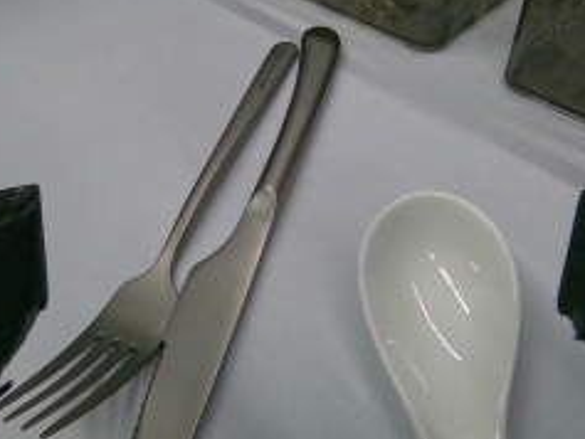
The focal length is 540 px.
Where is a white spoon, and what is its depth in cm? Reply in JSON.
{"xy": [438, 267], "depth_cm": 14.8}
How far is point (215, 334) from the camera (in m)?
0.16
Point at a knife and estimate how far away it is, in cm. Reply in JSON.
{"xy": [201, 329], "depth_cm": 15.8}
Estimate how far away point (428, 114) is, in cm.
21.0
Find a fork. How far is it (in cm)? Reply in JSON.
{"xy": [117, 344], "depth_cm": 15.7}
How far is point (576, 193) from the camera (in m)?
0.18
